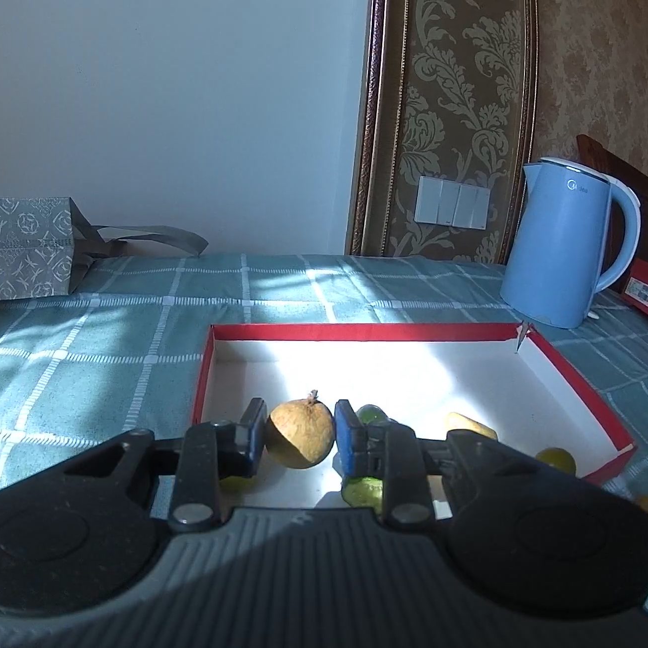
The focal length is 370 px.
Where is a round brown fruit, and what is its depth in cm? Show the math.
Position in the image: (300, 435)
Edges: (287, 401), (312, 466)
Apparent span = √((312 - 287)² + (466 - 401)²) = 70 px
Actual span ≈ 2.7 cm
Distance from the camera = focal length · actual span / apparent span = 370 · 2.7 / 70 = 14.3 cm
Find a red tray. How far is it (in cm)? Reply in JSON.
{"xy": [359, 330], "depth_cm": 32.1}
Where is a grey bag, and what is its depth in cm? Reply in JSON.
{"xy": [10, 249], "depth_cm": 35.0}
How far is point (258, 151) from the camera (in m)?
0.609
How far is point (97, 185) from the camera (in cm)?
58.7
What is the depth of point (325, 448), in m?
0.133
